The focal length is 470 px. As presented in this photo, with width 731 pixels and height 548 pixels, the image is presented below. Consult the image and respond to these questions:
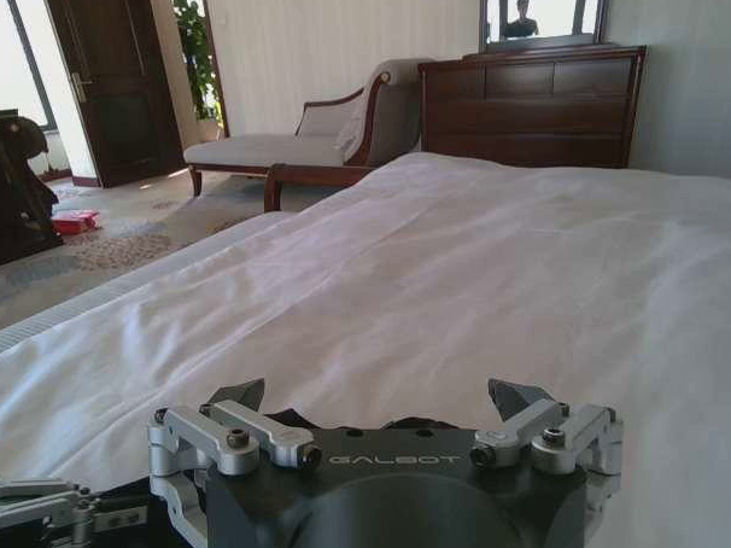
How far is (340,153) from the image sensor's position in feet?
9.999

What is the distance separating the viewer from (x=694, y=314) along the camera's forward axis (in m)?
0.512

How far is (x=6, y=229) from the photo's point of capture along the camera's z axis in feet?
9.186

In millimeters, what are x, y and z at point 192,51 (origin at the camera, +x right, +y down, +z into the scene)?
(-1859, -2393, 5032)

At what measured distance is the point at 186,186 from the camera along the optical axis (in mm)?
4181

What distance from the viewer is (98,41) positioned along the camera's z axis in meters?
4.088

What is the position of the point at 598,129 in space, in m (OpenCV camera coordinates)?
(1.198, -0.741, 2.448)

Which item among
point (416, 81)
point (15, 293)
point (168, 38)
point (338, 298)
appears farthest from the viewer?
point (168, 38)

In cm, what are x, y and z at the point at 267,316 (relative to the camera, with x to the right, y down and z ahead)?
(-12.0, 5.2, 57.5)

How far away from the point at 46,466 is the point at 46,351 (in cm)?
21.8

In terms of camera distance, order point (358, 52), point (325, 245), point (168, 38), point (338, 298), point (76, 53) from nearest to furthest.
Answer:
point (338, 298)
point (325, 245)
point (358, 52)
point (76, 53)
point (168, 38)

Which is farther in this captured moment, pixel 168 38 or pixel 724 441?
pixel 168 38

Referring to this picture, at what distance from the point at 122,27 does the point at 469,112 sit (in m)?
3.436

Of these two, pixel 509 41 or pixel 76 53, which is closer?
pixel 509 41

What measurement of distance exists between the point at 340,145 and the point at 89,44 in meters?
2.681

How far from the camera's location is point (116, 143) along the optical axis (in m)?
4.364

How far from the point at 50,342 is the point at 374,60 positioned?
129.39 inches

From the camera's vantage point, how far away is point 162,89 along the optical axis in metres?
4.641

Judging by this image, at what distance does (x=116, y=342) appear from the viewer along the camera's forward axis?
1.799ft

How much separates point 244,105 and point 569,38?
263.4 cm

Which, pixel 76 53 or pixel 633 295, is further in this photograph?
pixel 76 53

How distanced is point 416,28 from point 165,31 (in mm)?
2784

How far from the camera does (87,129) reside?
4.134 m
